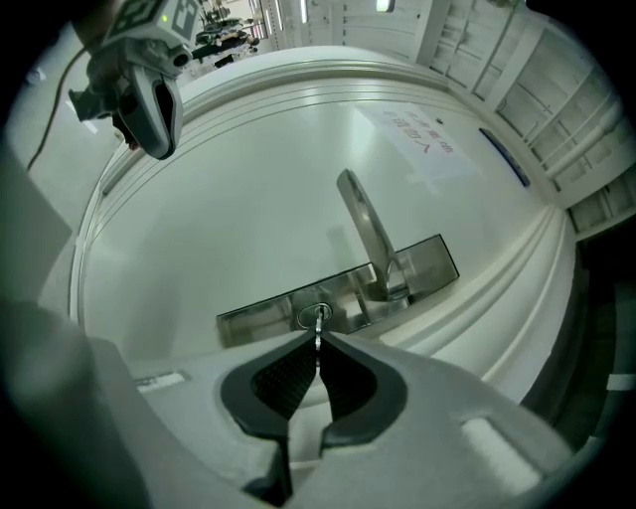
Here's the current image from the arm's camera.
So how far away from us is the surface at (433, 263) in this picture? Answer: 169 mm
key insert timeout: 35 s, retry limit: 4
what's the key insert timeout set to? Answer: 35 s
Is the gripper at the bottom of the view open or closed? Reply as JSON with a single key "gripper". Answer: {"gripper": "closed"}
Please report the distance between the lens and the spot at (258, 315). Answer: 161 mm
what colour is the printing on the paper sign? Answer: Red or pinkish
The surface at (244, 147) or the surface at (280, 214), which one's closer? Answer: The surface at (280, 214)
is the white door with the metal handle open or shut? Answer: The door looks shut.
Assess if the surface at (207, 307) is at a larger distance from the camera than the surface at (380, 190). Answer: No
